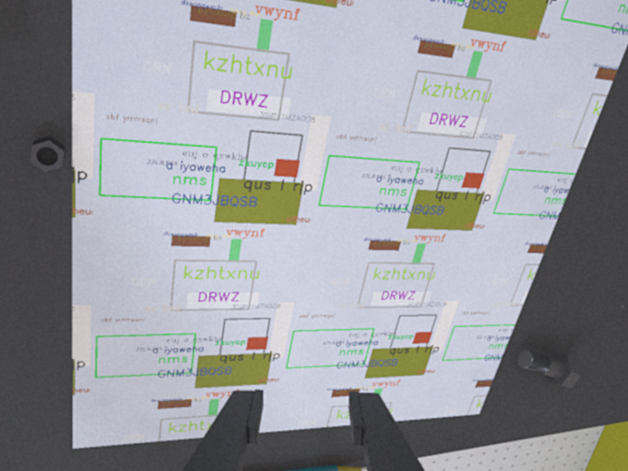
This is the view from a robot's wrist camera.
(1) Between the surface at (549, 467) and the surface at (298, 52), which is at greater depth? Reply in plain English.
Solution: The surface at (549, 467) is farther.
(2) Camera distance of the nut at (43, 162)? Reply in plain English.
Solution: The nut at (43, 162) sits about 19.6 cm away.
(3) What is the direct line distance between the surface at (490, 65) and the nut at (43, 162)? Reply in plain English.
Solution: Close to 16.6 cm.
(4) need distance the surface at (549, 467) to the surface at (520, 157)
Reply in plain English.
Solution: The distance is about 155.4 cm.
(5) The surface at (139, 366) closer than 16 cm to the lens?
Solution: no
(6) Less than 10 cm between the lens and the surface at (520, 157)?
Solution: no
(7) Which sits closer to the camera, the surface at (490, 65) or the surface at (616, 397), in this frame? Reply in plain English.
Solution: The surface at (490, 65) is closer.
